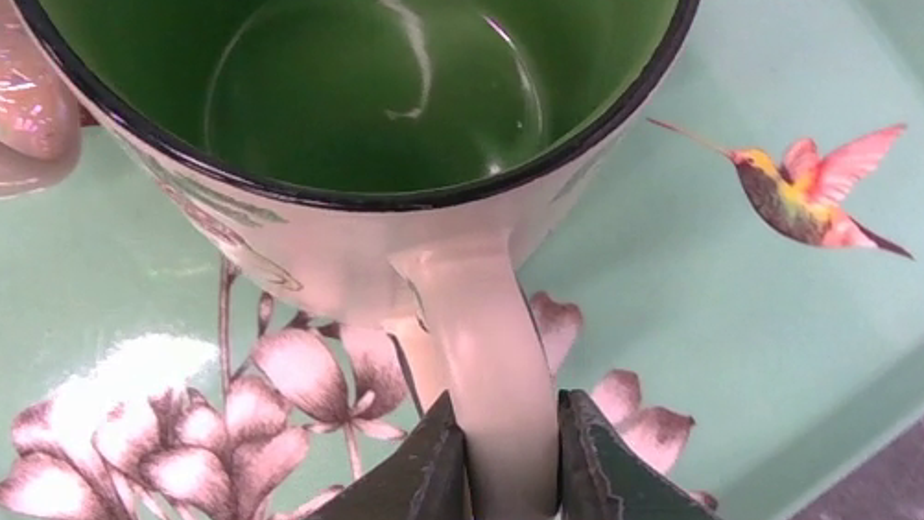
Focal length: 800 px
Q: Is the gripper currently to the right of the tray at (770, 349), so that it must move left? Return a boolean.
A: false
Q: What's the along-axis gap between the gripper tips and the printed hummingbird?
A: roughly 9.2cm
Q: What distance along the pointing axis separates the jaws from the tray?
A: roughly 5.3cm
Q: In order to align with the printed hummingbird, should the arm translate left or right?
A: right
